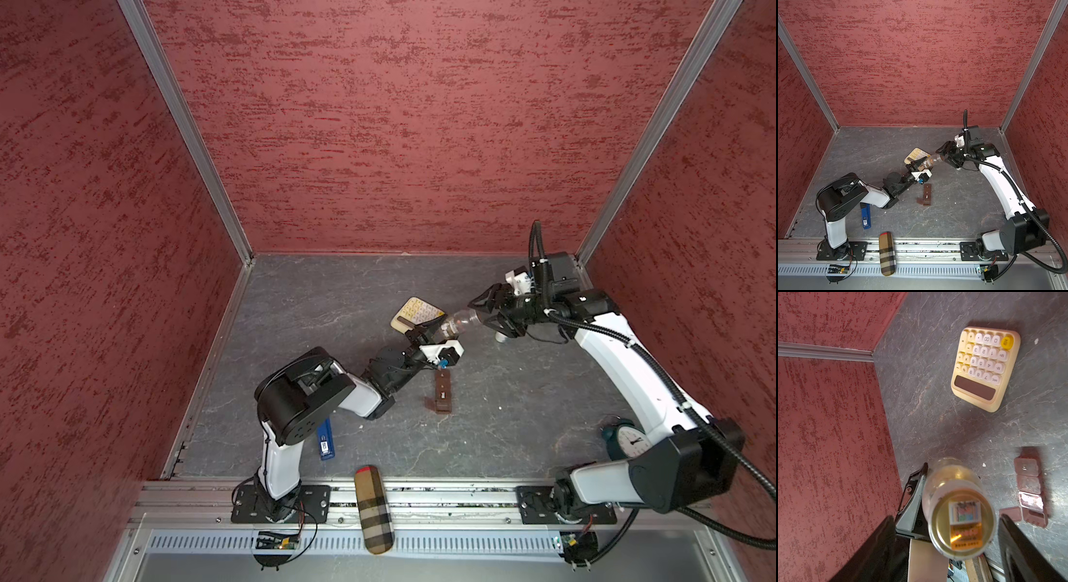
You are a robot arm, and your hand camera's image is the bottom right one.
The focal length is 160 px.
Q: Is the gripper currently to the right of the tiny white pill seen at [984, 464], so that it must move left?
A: nope
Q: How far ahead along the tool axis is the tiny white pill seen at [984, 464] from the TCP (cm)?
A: 24.1 centimeters
